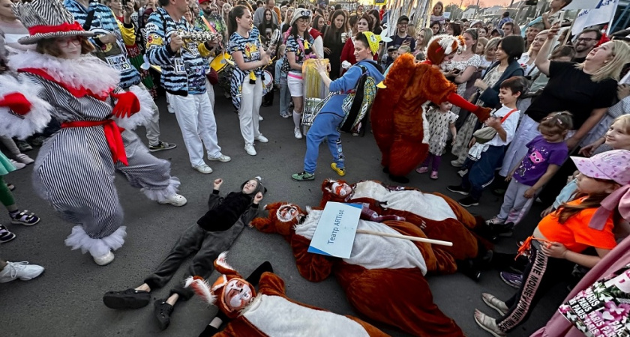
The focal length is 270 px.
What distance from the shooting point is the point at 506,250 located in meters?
2.75

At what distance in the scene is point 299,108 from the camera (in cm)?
475

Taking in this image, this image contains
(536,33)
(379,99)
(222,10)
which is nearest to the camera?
(379,99)

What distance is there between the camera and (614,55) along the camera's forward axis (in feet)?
8.11

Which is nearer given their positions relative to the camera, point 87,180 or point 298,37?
point 87,180

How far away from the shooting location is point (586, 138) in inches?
119

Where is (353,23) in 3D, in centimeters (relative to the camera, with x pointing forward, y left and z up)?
(718, -102, 383)

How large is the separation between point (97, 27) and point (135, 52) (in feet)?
6.39

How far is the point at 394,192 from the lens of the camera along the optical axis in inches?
113

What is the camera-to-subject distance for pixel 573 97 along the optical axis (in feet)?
8.93

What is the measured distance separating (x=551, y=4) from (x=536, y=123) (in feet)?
9.16

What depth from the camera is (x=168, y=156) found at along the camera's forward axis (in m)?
4.00

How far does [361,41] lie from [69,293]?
3570mm

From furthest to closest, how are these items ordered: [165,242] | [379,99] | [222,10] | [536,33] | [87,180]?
[222,10] → [536,33] → [379,99] → [165,242] → [87,180]

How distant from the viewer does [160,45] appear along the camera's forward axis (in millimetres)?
2783

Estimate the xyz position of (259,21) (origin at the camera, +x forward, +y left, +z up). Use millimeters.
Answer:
(6770, 1372, 3669)

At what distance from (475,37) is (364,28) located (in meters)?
1.85

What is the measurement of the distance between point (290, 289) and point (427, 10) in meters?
7.49

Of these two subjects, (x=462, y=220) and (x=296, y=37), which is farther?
(x=296, y=37)

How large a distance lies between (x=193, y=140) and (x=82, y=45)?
61.4 inches

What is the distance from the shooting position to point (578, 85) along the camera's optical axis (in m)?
2.69

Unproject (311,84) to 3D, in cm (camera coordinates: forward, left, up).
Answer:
(430, 5, 132)
